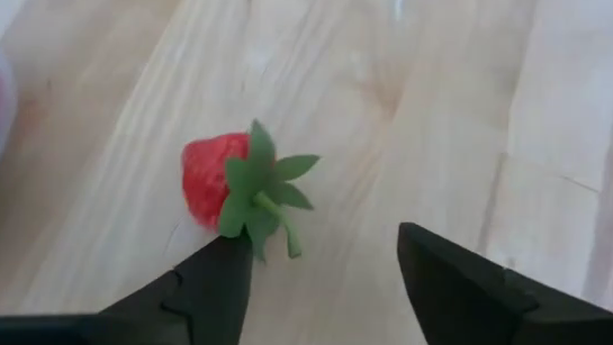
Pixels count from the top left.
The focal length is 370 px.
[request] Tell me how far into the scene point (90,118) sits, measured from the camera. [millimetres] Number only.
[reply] 122
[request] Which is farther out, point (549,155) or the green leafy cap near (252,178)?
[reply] point (549,155)
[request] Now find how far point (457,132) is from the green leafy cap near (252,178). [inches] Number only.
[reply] 3.4
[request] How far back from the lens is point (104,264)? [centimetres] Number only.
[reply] 11.4
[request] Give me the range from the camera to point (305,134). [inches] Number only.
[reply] 5.3
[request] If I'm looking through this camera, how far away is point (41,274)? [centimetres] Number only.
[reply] 11.0
